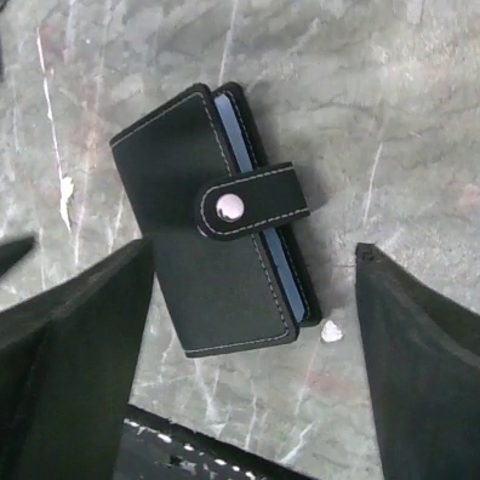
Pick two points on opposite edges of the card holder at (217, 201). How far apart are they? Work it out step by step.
Real size: about 10.4 cm
Opposite edges: (179, 95), (269, 346)
Size in pixels = sqrt((269 - 179)^2 + (346 - 95)^2) = 267 px
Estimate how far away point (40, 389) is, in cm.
8.0
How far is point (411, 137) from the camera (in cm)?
17.8
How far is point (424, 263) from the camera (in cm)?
18.4
